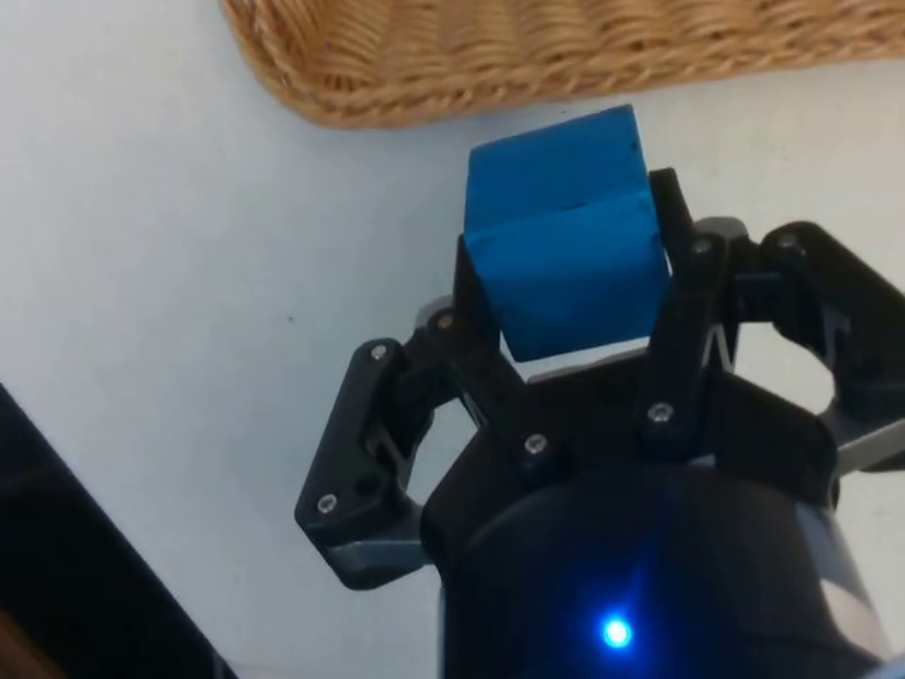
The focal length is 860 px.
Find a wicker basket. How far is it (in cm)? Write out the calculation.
Pixel: (349, 62)
Edge pixels: (250, 63), (823, 63)
Size in the image = 823 − 250 = 573 px
Actual size ≈ 18.2 cm
Distance from the camera = focal length × actual size / size in the image = 860 × 18.2 / 573 = 27.3 cm
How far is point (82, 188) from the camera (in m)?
0.394
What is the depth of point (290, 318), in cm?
43.1
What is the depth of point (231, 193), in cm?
38.9
